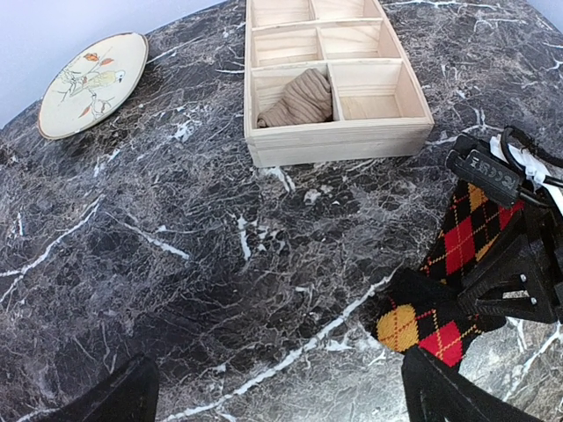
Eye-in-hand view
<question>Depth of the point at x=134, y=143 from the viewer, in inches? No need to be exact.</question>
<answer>around 13 in</answer>
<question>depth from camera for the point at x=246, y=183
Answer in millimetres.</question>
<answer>around 282 mm</answer>
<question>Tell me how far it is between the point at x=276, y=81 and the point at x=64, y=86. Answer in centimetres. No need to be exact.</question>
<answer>around 36 cm</answer>
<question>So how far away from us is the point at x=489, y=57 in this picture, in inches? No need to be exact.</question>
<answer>around 12 in</answer>
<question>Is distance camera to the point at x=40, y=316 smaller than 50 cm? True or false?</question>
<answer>true</answer>
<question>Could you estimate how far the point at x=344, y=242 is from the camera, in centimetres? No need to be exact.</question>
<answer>around 25 cm</answer>
